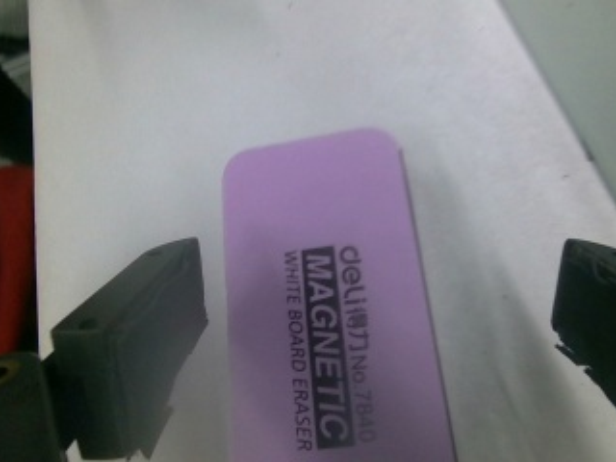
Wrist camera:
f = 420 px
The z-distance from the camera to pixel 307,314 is 10 cm.
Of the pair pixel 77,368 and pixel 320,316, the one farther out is pixel 320,316.
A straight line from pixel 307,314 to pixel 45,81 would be 17 cm long.
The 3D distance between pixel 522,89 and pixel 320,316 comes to 11 cm.
